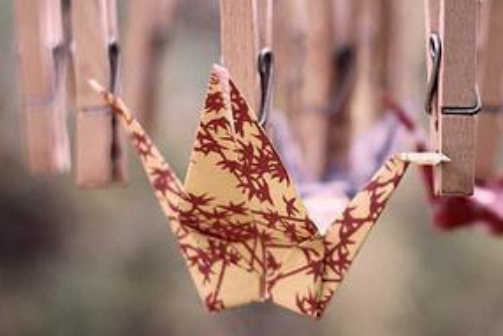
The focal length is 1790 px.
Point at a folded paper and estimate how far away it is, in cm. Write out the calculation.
Position in the image: (255, 210)
Edge pixels: (97, 87), (343, 273)
Size in pixels = √((343 − 97)² + (273 − 87)²) = 308 px
Physical size ≈ 8.0 cm
Depth = focal length × physical size ÷ size in pixels = 1790 × 8.0 ÷ 308 = 46.5 cm
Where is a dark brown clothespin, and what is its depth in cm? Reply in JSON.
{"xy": [451, 44], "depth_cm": 44.8}
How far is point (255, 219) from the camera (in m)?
0.46
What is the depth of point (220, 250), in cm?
47.7
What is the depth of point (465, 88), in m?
0.45
